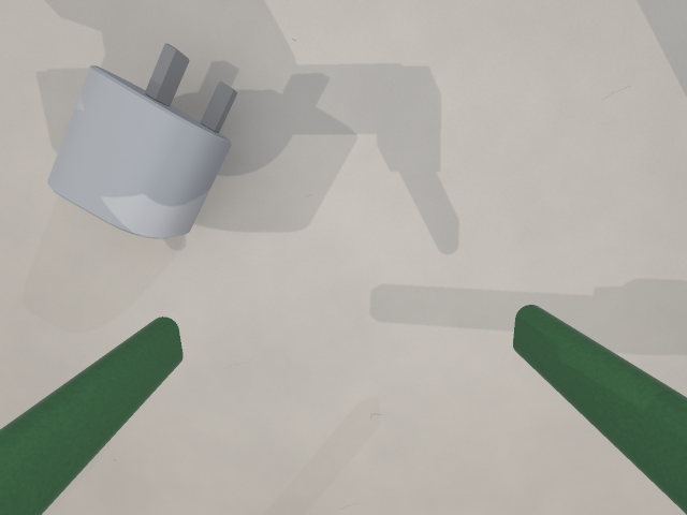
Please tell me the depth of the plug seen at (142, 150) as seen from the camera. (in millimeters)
Approximately 99 mm.
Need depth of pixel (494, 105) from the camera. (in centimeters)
Approximately 12.6 cm.
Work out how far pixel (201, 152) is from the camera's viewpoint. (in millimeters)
Approximately 108 mm.
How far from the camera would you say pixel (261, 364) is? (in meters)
Approximately 0.153 m.
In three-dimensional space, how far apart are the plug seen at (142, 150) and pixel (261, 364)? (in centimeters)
Approximately 10.4 cm.
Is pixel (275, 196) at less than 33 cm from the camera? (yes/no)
Yes.
